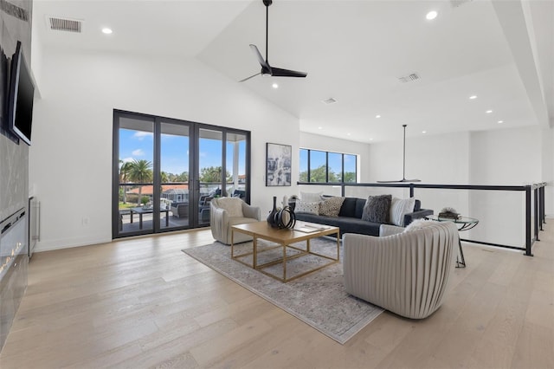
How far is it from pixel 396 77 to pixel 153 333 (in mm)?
5442

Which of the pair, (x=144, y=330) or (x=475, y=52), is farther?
(x=475, y=52)

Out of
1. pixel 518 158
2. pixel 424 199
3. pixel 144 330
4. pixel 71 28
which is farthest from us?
pixel 518 158

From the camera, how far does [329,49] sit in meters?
4.48

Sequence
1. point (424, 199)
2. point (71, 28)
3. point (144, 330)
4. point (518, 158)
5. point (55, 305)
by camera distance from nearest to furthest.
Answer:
point (144, 330), point (55, 305), point (71, 28), point (424, 199), point (518, 158)

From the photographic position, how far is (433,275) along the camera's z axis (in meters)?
2.03

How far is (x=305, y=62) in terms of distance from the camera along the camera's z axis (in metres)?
4.95

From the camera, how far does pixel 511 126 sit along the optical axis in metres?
8.31

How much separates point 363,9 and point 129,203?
16.5 feet

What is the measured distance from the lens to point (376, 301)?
222 cm

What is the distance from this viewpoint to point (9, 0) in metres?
1.82

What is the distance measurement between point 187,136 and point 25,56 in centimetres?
323

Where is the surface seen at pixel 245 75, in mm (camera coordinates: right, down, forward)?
(-723, -2486, 5875)

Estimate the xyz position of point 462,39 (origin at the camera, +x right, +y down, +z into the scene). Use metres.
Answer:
(2.73, -2.13, 3.78)

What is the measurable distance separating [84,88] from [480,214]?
8529mm

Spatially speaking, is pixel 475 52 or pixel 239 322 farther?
pixel 475 52

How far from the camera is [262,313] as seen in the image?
7.12 ft

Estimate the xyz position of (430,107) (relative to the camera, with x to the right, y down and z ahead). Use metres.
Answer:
(3.86, -1.93, 6.46)

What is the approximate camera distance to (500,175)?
870cm

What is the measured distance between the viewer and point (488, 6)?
3146mm

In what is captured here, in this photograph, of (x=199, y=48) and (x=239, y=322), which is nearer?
(x=239, y=322)

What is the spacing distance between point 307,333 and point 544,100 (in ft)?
23.7

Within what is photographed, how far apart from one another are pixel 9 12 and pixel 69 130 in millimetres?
2785
